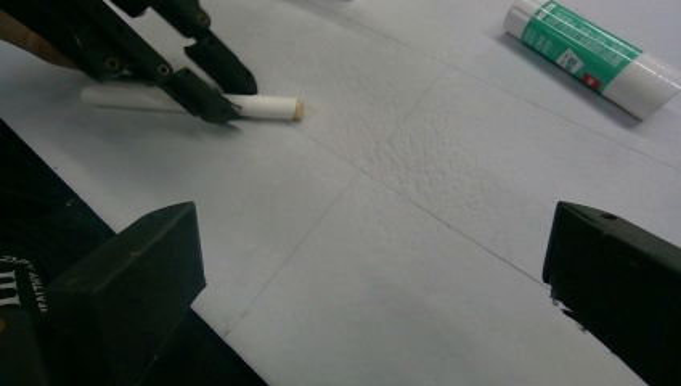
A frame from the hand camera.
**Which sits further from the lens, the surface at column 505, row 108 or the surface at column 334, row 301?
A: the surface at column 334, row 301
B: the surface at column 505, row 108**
B: the surface at column 505, row 108

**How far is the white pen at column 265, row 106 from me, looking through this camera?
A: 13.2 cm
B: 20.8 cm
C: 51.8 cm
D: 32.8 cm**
B: 20.8 cm

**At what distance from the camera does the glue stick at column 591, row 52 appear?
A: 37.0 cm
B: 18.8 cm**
B: 18.8 cm

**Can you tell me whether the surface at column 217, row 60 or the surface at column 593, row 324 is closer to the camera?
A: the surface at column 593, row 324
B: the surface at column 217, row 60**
A: the surface at column 593, row 324

